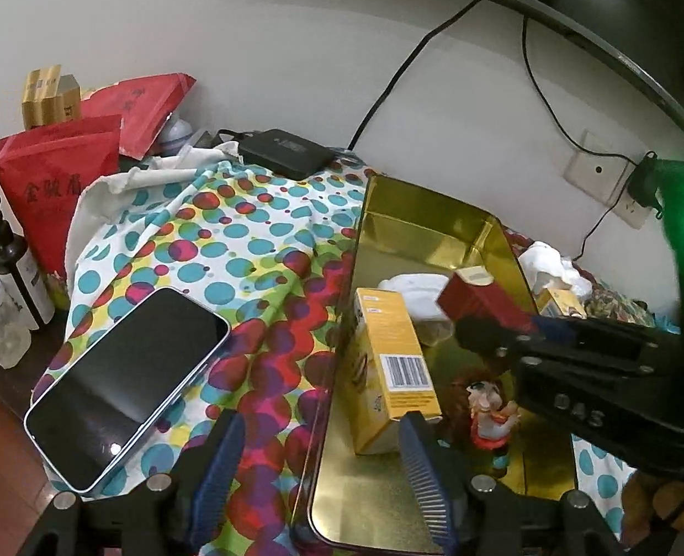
The red MARUBI box at x=478, y=295 is less than 30 centimetres from camera, true? Reply YES or NO.
YES
How far off is the small figurine at x=489, y=413 from whoever took this picture? I need it in centimetres. Answer in a sentence.
The small figurine at x=489, y=413 sits 16.6 centimetres from the camera.
Am I right that the gold metal tin at x=437, y=231 is closer to the camera than the phone at x=128, y=380, or not? Reply YES or NO.
NO
Check if the surface at x=519, y=115 is closer to camera than the yellow box at x=396, y=364. Reply YES or NO.
NO
What is the distance between the camera and the surface at x=97, y=141? I need it in centimetres. Answer in a sentence.
The surface at x=97, y=141 lies at roughly 26.9 centimetres from the camera.
